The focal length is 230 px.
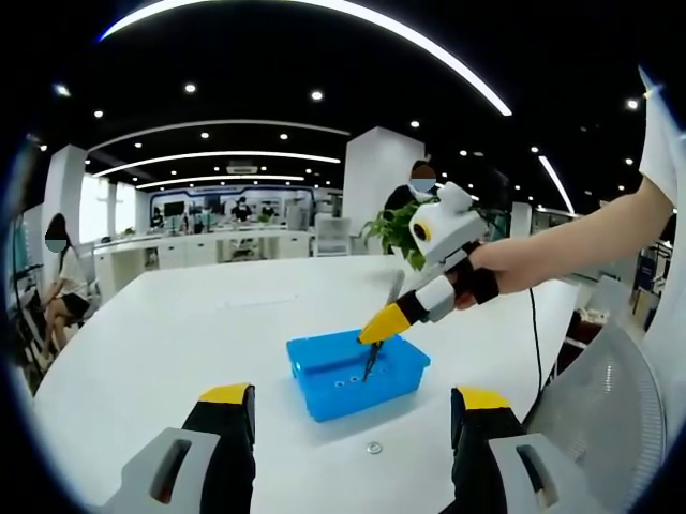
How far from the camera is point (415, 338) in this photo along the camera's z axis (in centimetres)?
43.4

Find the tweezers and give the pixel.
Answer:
(370, 359)

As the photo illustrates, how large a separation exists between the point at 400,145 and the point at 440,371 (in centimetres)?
364.0

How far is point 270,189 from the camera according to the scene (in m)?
4.612

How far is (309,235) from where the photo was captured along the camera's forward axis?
2.878 m

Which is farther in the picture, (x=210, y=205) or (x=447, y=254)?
(x=210, y=205)

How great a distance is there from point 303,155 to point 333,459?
539.2 centimetres

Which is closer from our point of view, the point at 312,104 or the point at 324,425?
the point at 324,425

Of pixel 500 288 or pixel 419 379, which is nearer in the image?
pixel 500 288

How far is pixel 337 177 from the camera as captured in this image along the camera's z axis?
4883 millimetres

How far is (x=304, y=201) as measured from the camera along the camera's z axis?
4885mm

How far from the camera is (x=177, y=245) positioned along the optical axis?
1.973m

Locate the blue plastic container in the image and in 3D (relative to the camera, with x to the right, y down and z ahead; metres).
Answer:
(358, 403), at (0.004, 0.147, 0.239)

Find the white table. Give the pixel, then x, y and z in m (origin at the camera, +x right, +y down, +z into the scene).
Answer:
[194,332], at (-0.331, 0.110, 0.372)

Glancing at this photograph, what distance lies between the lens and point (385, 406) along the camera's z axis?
256 mm

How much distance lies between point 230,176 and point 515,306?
5629 millimetres

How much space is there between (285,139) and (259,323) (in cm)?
461.1

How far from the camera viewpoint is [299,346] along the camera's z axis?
0.306 m

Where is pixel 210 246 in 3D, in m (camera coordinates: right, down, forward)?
(-1.654, -0.371, 2.192)

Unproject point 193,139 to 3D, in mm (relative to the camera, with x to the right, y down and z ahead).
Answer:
(-3129, -2705, 2900)
